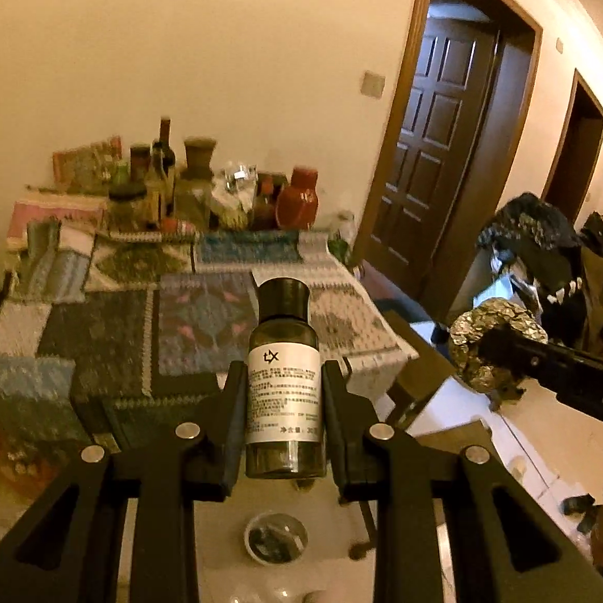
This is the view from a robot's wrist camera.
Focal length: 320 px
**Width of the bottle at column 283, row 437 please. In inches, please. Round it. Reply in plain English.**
The real width of the bottle at column 283, row 437 is roughly 1in.

